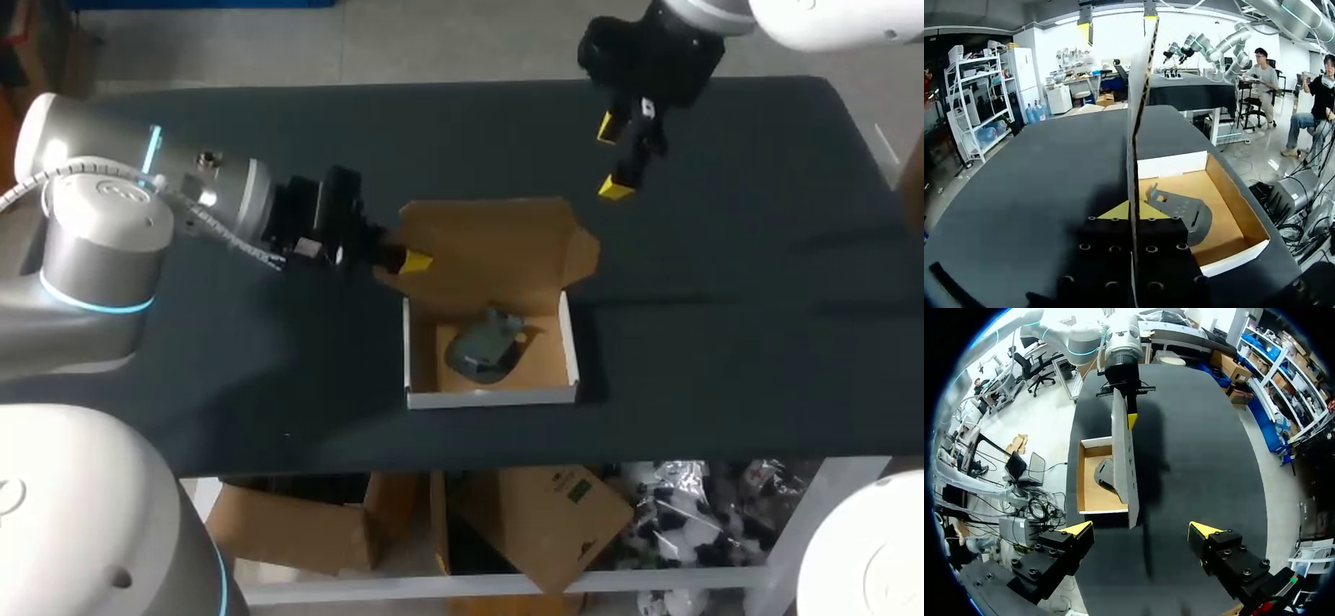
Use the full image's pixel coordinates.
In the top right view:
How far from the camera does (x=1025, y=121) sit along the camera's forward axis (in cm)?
346.6

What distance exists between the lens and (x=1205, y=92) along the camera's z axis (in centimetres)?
116.6

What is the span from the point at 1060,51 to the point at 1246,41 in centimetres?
494.6

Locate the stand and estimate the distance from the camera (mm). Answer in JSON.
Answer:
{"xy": [1182, 208], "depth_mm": 186}

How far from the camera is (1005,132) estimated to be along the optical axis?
2.734m

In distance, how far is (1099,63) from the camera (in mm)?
4329

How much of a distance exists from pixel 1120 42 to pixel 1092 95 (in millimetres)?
1837

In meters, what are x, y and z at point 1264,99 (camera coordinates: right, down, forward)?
(2.115, -0.809, 1.891)

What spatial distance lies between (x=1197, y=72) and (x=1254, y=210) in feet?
14.535

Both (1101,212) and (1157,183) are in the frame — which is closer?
(1101,212)

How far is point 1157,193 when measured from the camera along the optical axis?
8.50 inches

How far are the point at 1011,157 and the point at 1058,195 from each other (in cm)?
28.2

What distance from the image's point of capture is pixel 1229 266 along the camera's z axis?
10.7cm

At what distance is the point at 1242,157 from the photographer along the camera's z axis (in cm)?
153.2

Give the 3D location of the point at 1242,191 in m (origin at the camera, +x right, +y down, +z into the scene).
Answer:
(0.183, 0.065, 0.225)

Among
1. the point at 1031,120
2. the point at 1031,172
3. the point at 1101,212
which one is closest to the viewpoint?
the point at 1101,212

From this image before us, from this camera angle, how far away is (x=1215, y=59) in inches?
44.10

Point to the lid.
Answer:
[1132,130]
